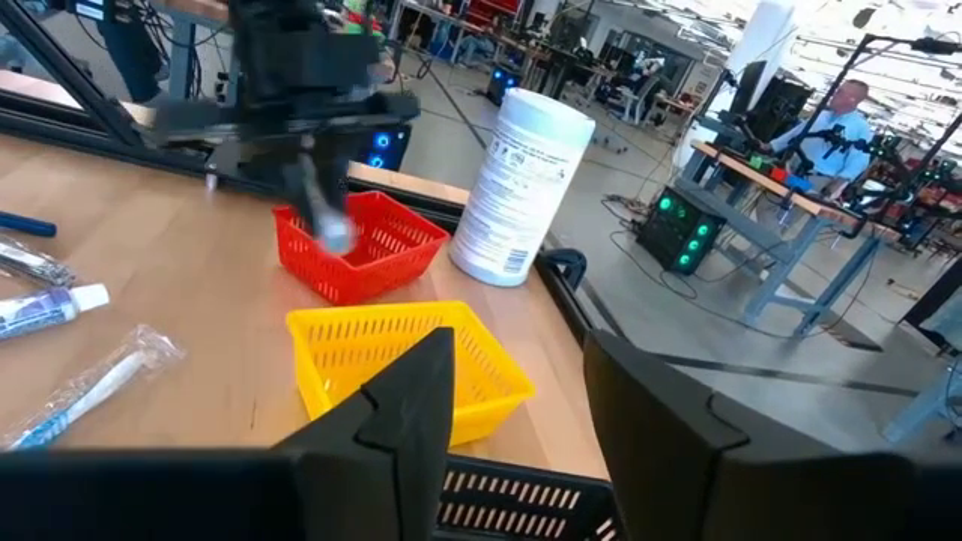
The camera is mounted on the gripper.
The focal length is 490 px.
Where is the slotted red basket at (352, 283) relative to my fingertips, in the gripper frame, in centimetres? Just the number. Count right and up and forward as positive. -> [-12.4, -10.9, 30.6]
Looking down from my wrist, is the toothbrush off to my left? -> yep
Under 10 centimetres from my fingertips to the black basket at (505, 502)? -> nope
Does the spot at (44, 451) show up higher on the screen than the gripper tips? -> nope
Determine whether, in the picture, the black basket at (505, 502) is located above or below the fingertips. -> below
